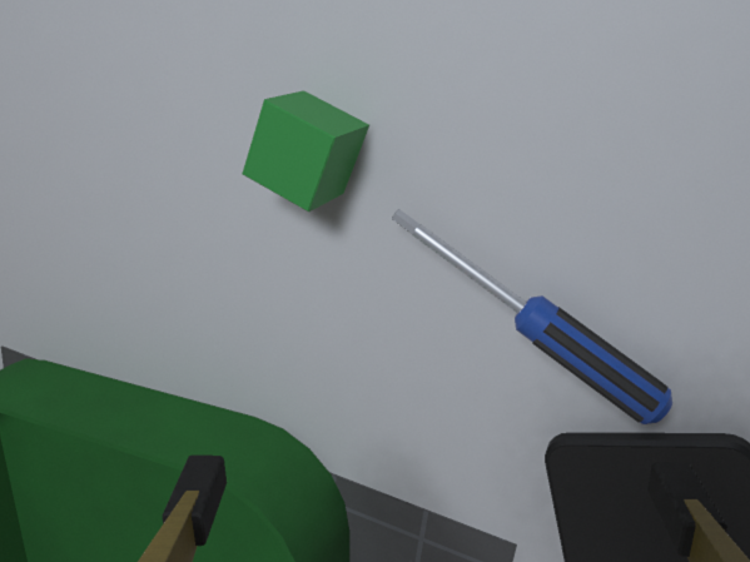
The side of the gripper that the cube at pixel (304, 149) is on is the left.
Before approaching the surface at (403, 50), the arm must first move 0.8 cm to the left and 8.2 cm up.
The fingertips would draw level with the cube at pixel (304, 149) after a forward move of 10.7 cm.
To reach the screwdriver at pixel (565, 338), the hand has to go right.
